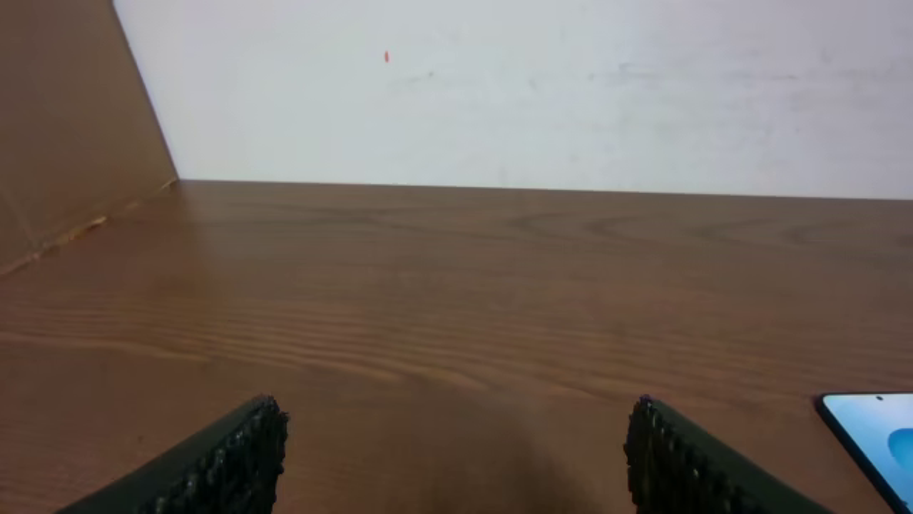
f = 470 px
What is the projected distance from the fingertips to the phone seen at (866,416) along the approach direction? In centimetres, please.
approx. 13.9 centimetres

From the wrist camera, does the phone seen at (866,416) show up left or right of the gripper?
right

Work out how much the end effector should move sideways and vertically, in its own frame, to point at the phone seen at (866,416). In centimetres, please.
right by 24.9 centimetres / down by 13.8 centimetres

